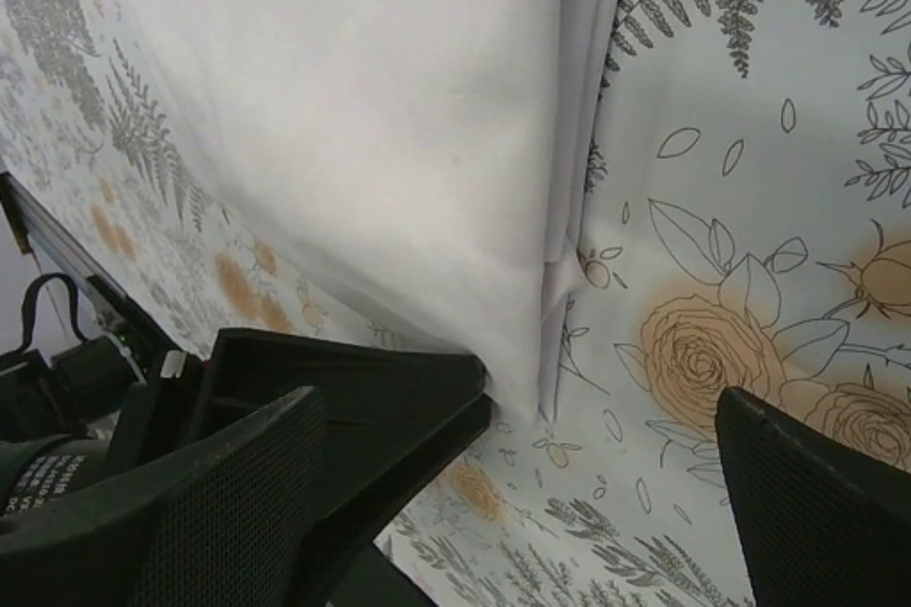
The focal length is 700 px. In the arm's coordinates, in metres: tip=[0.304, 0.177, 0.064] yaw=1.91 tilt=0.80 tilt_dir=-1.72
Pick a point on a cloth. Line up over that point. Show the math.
Cloth: pixel (376, 50)
Going straight down, the gripper lands at: (655, 312)
Offset right in the picture ≈ -0.072 m
Offset up in the picture ≈ 0.059 m
Picture right, in the arm's axes = (cos(yaw), sin(yaw)) = (cos(1.91), sin(1.91)) = (-0.333, 0.943)
Picture up, in the arm's axes = (-sin(yaw), cos(yaw)) = (-0.943, -0.333)
Move = offset right * picture right + offset up * picture up = -0.072 * (-0.333, 0.943) + 0.059 * (-0.943, -0.333) = (-0.032, -0.088) m
New position = tip + move = (0.304, 0.177) + (-0.032, -0.088) = (0.272, 0.089) m
Distance to move = sqrt((-0.032)^2 + (-0.088)^2) = 0.094 m
Lined up before the move (within 0.02 m)? 0.094 >= 0.02, so no
